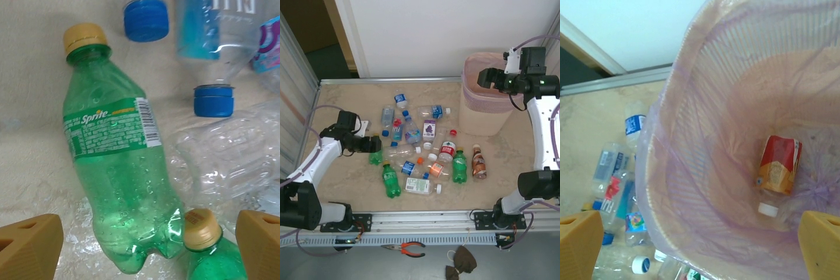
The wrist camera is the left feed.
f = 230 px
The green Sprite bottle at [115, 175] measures 55mm across.
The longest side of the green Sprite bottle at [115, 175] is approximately 152mm.
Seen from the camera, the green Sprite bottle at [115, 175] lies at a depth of 132mm.
